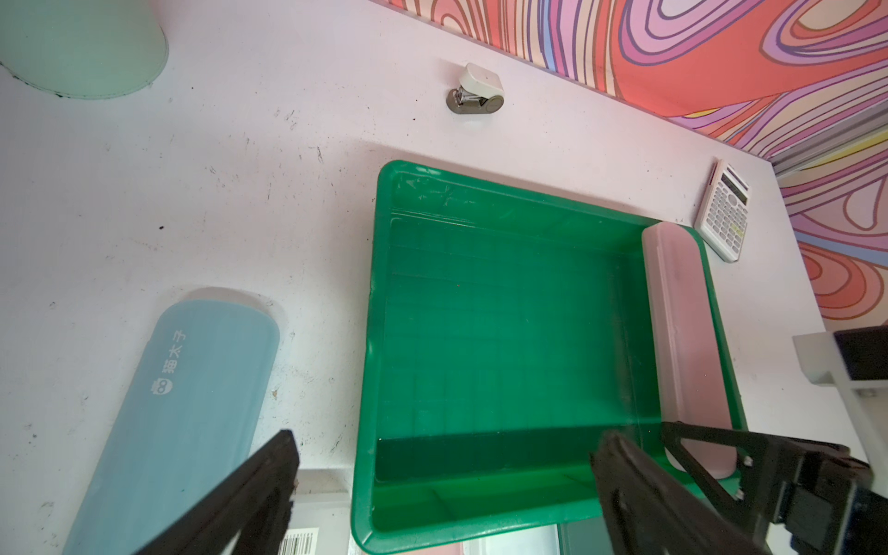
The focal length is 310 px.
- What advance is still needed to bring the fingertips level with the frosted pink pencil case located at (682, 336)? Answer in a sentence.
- Ignoring sideways offset, the frosted pink pencil case located at (682, 336) is ahead of the fingertips along the tool axis by 172 mm.
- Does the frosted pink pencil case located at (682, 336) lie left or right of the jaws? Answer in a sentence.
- The frosted pink pencil case located at (682, 336) lies to the gripper's right.
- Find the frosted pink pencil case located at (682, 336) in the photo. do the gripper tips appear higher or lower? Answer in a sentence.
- The gripper tips are lower in the photo.
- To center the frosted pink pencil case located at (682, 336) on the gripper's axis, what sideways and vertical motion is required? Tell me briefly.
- The gripper should go 223 mm right and 93 mm down.
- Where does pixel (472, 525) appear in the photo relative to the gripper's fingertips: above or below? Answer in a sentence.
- Pixel (472, 525) appears below the gripper's fingertips in the photo.
